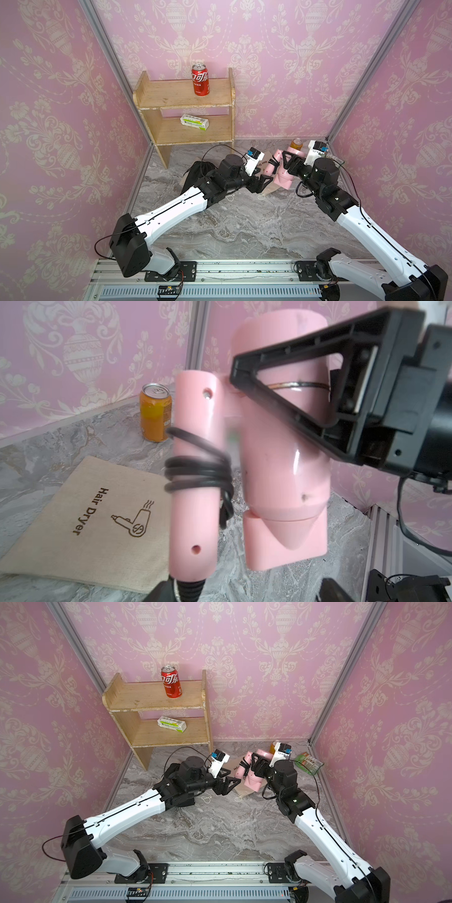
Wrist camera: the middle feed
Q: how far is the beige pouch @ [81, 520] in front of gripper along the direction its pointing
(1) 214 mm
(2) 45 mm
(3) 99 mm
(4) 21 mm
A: 1
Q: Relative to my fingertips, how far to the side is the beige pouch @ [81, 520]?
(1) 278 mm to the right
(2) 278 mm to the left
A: 2
